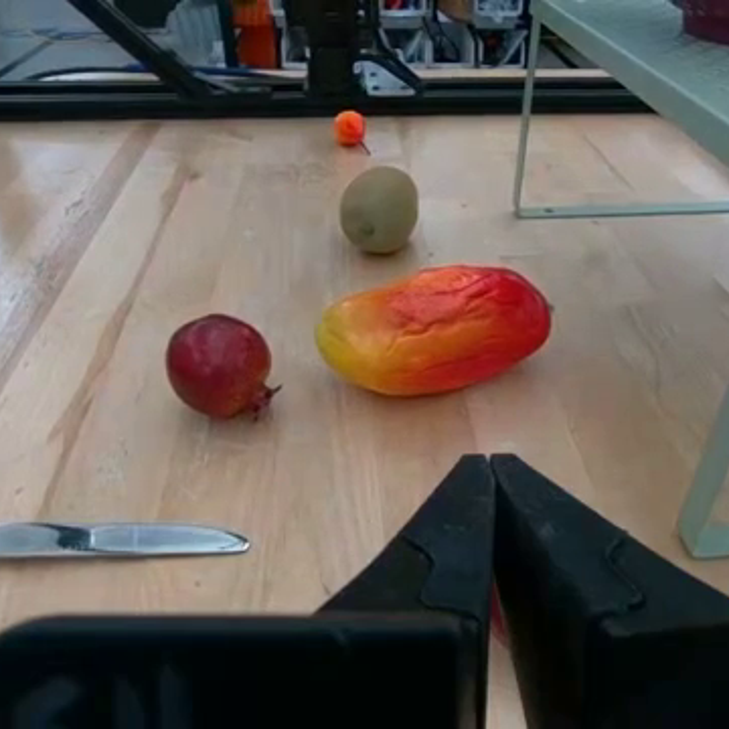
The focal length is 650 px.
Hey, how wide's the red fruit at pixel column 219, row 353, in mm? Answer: 47 mm
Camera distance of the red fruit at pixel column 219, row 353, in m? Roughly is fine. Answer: 0.30 m
